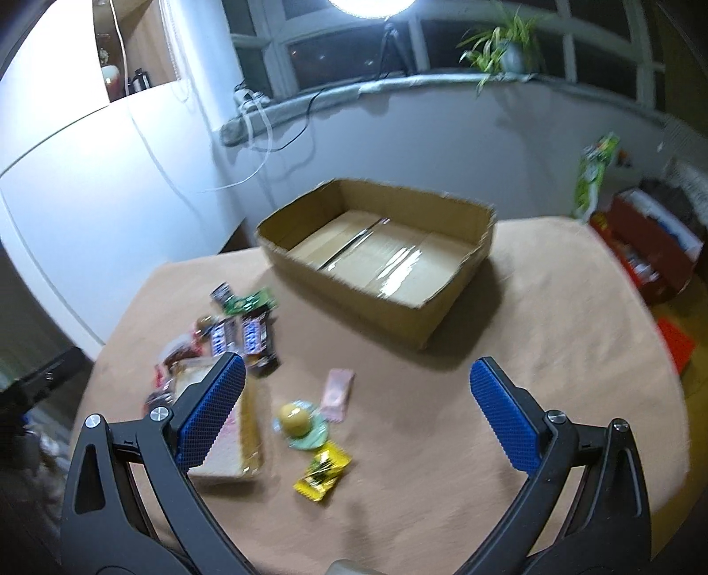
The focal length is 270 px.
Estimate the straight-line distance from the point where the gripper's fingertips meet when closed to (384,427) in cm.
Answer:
9.8

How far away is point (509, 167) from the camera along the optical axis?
2.065 ft

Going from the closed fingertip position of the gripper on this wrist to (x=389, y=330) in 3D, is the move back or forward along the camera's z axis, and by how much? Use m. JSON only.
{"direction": "forward", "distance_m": 0.103}

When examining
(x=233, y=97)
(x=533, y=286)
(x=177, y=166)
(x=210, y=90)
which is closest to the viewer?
(x=533, y=286)

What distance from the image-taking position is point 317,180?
75.9 centimetres

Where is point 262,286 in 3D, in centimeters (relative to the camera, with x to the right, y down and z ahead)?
(-12.2, 0.9, 34.1)

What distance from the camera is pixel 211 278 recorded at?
1.244 ft

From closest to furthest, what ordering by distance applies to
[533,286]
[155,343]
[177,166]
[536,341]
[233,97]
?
[536,341]
[533,286]
[155,343]
[177,166]
[233,97]

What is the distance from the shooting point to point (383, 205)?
37.8cm

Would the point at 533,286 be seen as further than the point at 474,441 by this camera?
Yes

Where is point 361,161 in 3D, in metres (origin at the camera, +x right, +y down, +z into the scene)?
(0.016, -0.323, 0.701)

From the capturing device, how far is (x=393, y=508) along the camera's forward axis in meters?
0.136

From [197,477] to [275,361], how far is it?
142 mm

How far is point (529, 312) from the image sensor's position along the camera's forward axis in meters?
0.234

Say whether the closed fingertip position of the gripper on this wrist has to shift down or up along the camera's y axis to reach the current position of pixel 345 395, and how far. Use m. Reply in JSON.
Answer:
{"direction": "down", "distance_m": 0.060}

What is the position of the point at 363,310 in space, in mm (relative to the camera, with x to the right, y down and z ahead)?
(7, 27, 232)

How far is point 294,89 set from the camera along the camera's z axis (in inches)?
36.03

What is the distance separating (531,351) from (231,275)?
0.389m

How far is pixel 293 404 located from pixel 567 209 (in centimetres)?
92.7

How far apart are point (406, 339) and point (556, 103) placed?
759 mm

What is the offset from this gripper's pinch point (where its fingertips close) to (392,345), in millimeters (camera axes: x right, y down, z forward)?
(33, 24, 114)

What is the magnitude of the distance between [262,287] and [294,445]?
21.0 centimetres

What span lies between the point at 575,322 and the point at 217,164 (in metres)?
0.915

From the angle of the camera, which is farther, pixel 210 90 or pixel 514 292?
pixel 210 90

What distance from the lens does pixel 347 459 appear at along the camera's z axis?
0.552ft

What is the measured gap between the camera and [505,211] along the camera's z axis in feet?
2.364

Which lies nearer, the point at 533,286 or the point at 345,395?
the point at 345,395
